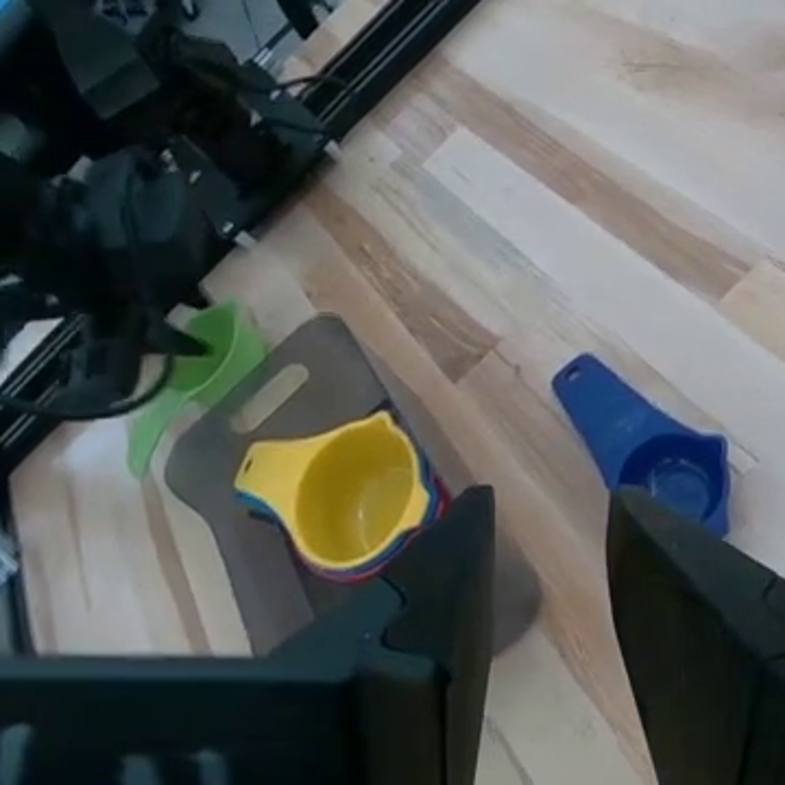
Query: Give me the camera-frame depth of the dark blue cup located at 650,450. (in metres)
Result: I'd estimate 0.338 meters.
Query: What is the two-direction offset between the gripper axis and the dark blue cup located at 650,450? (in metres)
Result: The gripper should go 0.067 meters right and 0.086 meters down.
